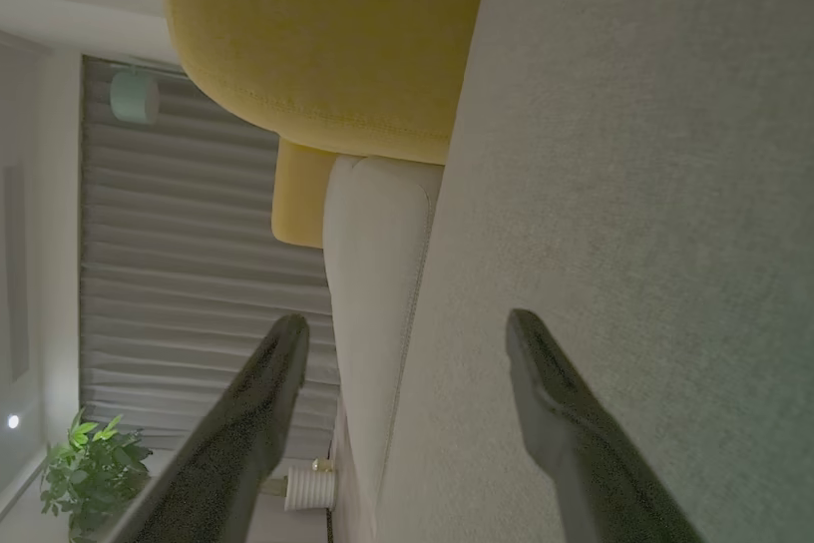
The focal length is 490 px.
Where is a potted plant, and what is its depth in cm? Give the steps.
Location: (96, 471)
Opposite edges: (54, 513), (126, 432)
Size in pixels = sqrt((126 - 54)^2 + (513 - 432)^2) = 108 px
Actual size: about 69.4 cm
Depth = focal length * actual size / size in pixels = 490 * 69.4 / 108 = 314.9 cm
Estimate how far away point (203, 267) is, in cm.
385.2
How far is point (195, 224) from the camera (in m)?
3.76
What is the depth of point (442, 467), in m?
0.32
